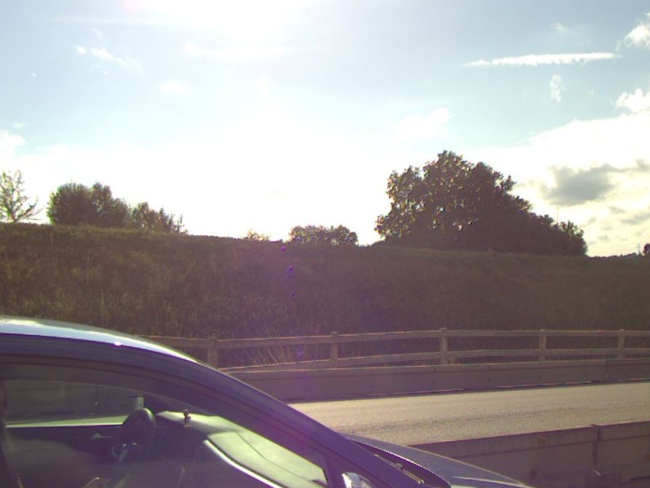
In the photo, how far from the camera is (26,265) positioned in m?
44.9

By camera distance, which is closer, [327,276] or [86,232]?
[86,232]

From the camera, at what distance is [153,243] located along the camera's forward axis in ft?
174

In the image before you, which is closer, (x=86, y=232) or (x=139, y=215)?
(x=86, y=232)

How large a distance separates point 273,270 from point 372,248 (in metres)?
13.1

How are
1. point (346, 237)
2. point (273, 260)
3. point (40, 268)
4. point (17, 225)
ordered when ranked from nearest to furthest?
1. point (40, 268)
2. point (17, 225)
3. point (273, 260)
4. point (346, 237)

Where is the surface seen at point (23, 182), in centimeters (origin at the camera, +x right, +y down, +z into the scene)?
(-2626, -506, 6253)

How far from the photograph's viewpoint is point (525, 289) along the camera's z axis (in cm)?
6957

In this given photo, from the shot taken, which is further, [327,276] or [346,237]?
[346,237]

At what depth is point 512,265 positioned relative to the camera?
7396 cm

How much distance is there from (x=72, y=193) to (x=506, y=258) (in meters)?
43.0

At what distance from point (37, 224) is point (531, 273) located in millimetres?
47498

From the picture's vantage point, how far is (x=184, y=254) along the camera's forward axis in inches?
2089

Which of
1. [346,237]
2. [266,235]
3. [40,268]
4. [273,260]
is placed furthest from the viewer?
[346,237]

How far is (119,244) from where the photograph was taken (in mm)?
51529

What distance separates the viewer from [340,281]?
5803 cm

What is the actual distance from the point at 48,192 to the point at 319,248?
2547cm

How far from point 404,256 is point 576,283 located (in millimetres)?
21143

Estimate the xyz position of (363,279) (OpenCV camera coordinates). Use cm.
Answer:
(308, 286, 5876)

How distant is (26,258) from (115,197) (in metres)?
17.6

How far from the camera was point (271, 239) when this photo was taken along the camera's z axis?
59948 mm

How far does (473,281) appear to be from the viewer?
65.2m

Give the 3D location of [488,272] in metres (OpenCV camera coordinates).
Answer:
(15.53, 2.68, 70.00)
